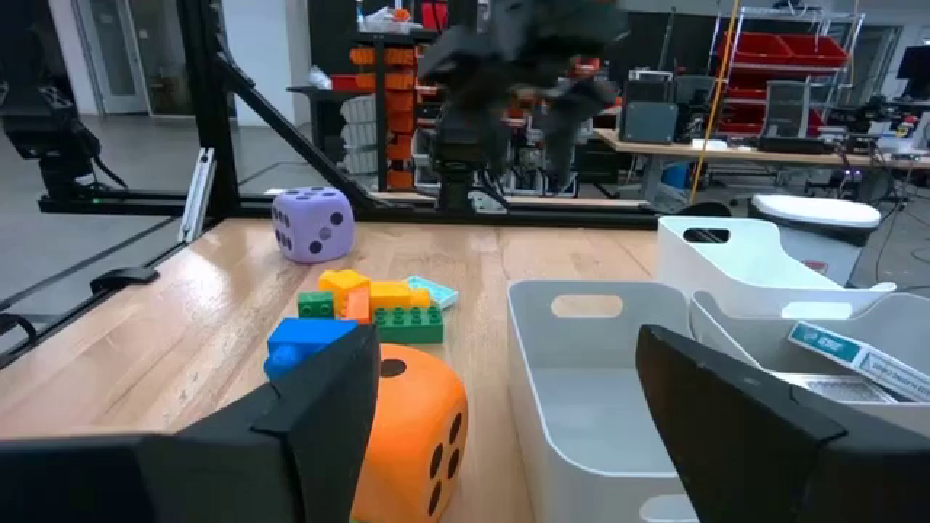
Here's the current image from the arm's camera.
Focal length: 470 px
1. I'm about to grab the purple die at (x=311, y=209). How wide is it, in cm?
9.4 cm.
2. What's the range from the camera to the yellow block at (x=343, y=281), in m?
0.447 m.
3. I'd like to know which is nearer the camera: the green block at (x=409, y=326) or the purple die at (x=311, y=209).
The green block.
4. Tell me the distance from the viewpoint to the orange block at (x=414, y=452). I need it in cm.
21.5 cm.
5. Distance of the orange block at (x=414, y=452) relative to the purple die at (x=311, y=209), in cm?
39.9 cm.
